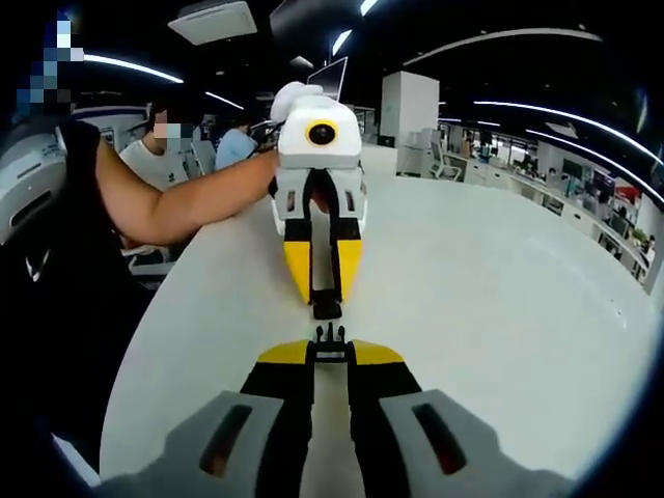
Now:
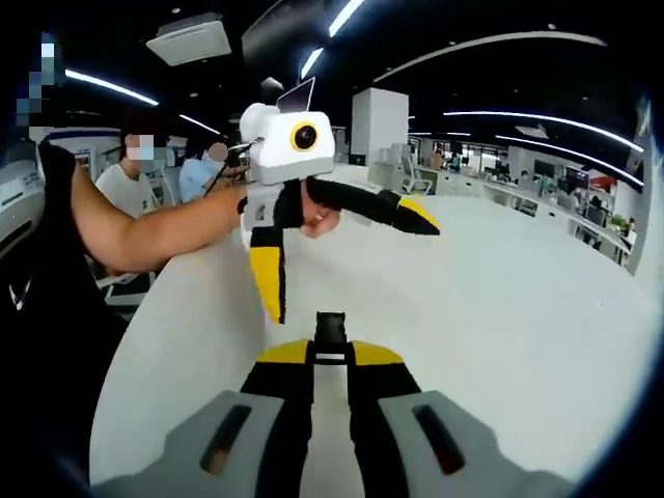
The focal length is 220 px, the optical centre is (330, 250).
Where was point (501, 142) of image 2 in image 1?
[531, 136]
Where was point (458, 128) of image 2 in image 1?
[488, 117]
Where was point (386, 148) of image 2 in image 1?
[416, 132]
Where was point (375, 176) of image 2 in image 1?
[403, 159]
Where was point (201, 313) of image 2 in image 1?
[228, 286]
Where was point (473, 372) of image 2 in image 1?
[495, 365]
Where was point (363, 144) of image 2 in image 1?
[393, 126]
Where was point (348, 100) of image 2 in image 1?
[378, 81]
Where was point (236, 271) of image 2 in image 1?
[265, 244]
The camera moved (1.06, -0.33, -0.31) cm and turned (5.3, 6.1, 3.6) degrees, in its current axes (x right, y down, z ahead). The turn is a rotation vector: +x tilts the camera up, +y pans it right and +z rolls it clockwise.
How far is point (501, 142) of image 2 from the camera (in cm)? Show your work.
In image 1: (531, 136)
Lens distortion: too large to triangulate
Depth by eye ≈ 324.8 cm
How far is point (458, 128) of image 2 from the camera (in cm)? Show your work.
In image 1: (488, 117)
Lens distortion: too large to triangulate
Depth by eye ≈ 409.8 cm
